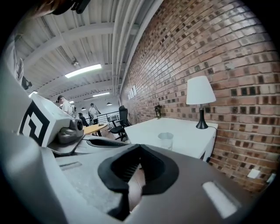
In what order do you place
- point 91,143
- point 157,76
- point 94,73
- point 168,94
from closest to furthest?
point 91,143
point 168,94
point 157,76
point 94,73

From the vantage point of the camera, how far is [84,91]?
3.382 m

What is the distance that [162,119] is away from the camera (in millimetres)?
906

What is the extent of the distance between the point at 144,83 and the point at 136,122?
1.621 metres

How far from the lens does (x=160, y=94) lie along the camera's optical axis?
96.8 cm

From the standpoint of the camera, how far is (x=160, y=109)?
1.034m

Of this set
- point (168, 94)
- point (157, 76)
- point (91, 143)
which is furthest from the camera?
point (157, 76)

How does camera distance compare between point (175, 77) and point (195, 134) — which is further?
point (175, 77)

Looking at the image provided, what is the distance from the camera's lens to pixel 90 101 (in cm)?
421.3

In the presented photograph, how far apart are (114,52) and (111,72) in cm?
178.4

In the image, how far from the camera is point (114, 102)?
471.1 cm

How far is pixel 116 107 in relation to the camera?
4804mm

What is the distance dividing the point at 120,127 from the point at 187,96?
2125 millimetres

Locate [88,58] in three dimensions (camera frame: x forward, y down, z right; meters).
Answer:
(1.565, -1.862, -1.819)

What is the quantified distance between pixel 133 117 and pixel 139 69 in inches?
79.02

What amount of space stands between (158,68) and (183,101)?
1.977ft

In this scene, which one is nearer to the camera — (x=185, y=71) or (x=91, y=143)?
(x=91, y=143)

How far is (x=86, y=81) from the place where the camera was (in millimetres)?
3084

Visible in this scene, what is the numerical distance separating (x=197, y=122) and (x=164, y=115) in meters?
0.505

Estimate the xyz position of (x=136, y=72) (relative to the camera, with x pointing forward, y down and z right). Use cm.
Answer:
(157.0, -99.3, -9.9)

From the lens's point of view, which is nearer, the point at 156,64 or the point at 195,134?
the point at 195,134

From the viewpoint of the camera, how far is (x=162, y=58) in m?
0.733

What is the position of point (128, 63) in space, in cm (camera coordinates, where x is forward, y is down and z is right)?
(205.8, -169.0, -45.2)
